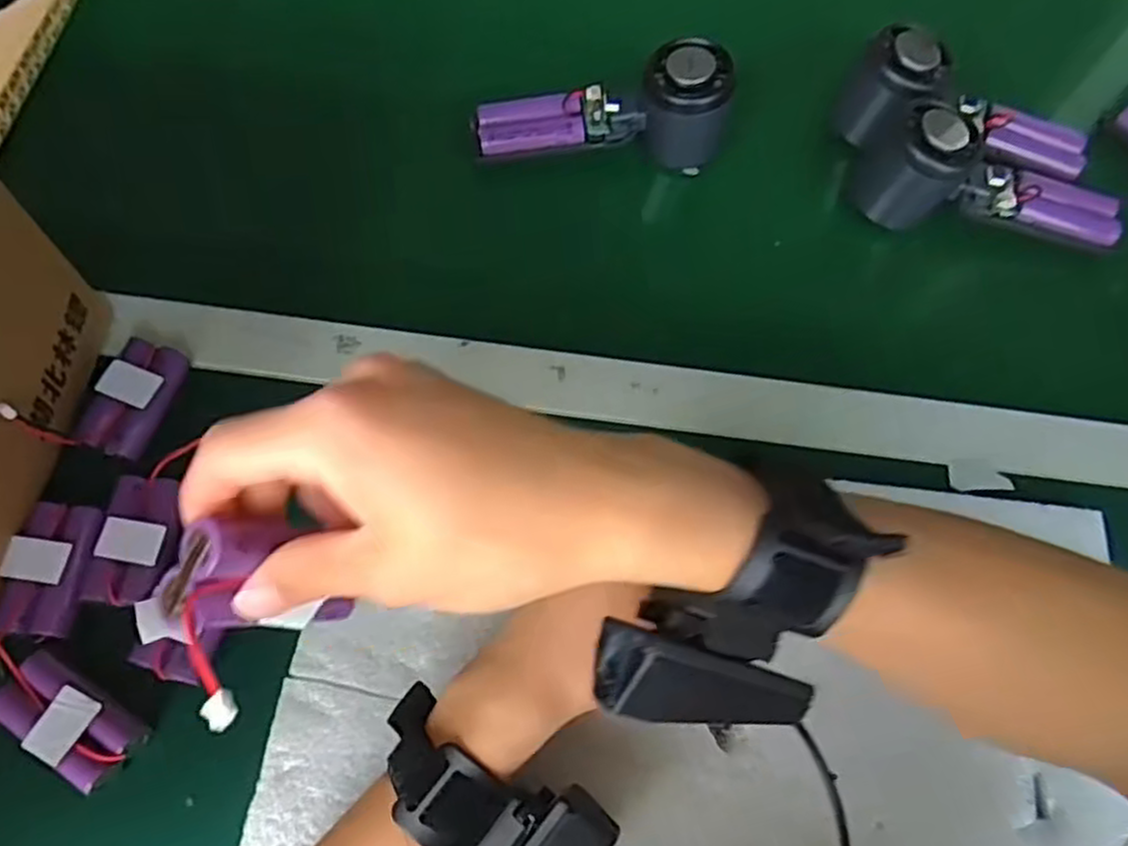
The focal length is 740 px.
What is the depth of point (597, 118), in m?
0.448
